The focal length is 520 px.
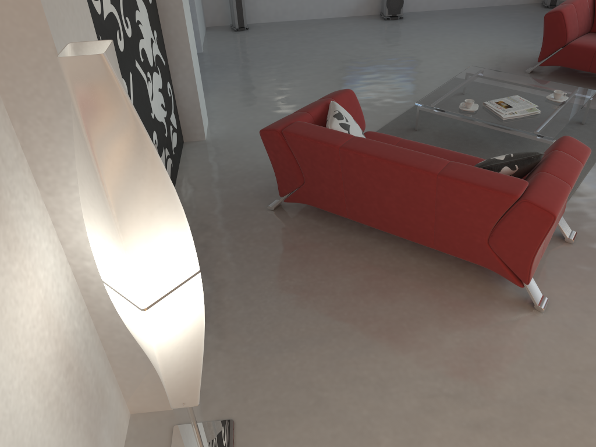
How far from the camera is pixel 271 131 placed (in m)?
3.21

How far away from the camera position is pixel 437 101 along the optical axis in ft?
14.6

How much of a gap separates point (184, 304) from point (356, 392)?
3.91 feet

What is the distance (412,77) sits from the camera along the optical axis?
571 centimetres

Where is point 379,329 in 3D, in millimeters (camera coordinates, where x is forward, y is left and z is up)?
(2805, -441, -577)

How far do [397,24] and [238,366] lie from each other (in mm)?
6139

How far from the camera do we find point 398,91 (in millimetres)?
5404

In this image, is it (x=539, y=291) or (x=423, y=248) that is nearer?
(x=539, y=291)

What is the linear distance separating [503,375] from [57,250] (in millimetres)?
2090

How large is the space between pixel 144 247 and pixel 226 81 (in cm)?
475

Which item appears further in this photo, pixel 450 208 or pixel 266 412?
pixel 450 208

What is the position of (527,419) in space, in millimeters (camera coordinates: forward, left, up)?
(2339, -1038, -888)

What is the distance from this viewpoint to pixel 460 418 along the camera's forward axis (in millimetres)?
2357

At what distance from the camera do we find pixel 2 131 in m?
1.50

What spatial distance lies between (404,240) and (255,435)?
5.37 ft

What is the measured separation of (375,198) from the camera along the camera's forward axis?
10.1ft

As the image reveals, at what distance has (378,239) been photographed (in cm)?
343

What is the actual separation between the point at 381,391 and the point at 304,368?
398 millimetres

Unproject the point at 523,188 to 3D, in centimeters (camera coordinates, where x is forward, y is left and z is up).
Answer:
(253, -111, 17)

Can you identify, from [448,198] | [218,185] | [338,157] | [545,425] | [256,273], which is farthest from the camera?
[218,185]

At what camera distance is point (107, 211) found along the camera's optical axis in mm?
1356

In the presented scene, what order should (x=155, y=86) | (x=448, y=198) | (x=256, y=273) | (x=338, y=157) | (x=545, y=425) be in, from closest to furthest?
1. (x=545, y=425)
2. (x=448, y=198)
3. (x=338, y=157)
4. (x=256, y=273)
5. (x=155, y=86)

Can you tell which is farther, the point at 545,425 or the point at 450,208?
the point at 450,208
